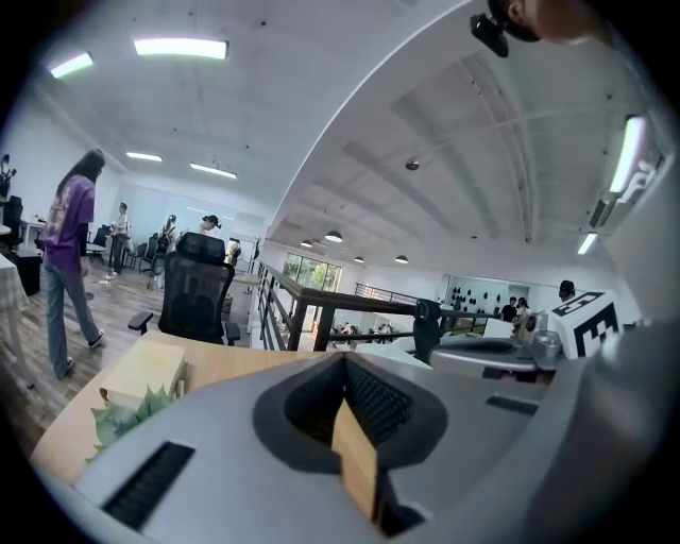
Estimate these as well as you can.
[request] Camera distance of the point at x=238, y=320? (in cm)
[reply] 252.8 centimetres
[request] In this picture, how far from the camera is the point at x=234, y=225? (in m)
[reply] 4.266 metres
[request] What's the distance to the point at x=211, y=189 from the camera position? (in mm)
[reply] 3619 millimetres
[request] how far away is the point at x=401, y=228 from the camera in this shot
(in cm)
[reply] 588.6 centimetres
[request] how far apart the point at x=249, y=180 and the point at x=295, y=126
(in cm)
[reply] 252.6 centimetres
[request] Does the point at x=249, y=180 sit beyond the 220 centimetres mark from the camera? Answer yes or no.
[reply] yes
